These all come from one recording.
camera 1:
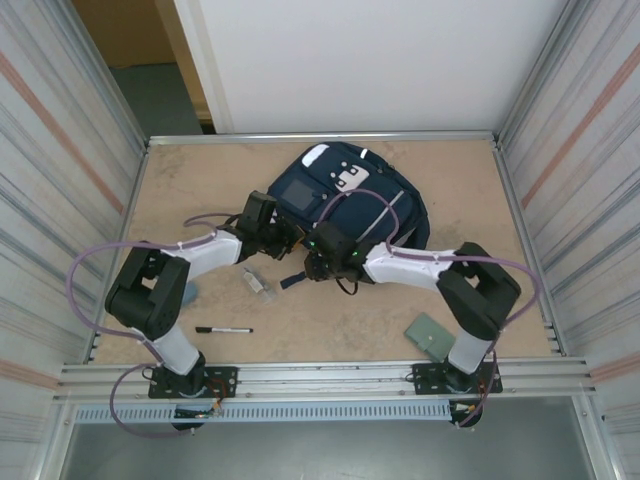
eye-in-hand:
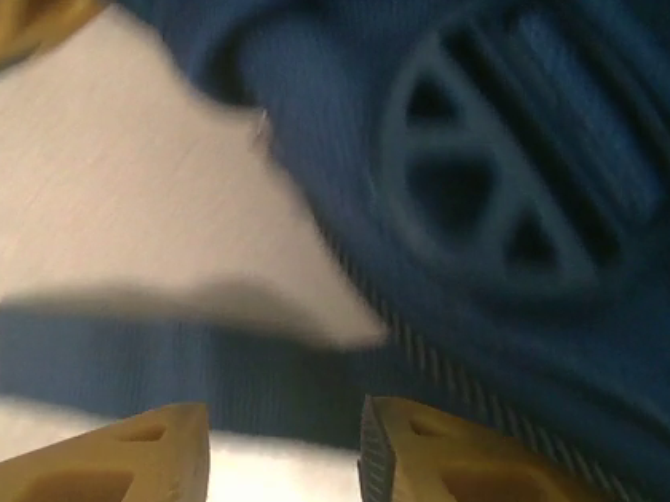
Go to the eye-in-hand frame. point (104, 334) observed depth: 15.3 cm
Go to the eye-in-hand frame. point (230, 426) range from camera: 14.4 cm
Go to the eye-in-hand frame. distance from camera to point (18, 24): 7.3 cm
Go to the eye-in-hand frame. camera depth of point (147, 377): 15.0 cm
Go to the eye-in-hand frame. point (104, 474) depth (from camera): 7.2 cm
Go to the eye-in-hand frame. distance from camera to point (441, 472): 7.3 cm
